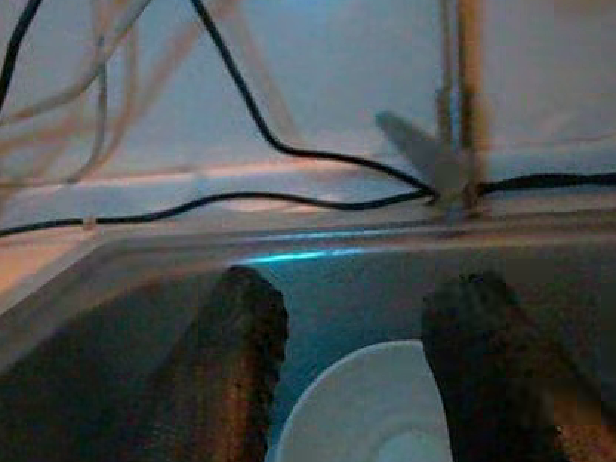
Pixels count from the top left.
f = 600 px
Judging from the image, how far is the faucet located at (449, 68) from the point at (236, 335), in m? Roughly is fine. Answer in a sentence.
The direct distance between the faucet located at (449, 68) and the point at (236, 335) works out to 0.35 m.

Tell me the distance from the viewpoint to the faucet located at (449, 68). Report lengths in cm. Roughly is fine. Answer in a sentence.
The faucet located at (449, 68) is at a depth of 39 cm.

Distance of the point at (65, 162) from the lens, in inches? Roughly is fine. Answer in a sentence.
The point at (65, 162) has a depth from the camera of 20 in.

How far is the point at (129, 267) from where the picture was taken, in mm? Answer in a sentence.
The camera sees the point at (129, 267) at a depth of 412 mm.

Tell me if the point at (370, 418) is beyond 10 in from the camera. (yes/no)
yes

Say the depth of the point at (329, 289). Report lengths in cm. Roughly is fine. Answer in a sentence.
Seen from the camera, the point at (329, 289) lies at a depth of 42 cm.

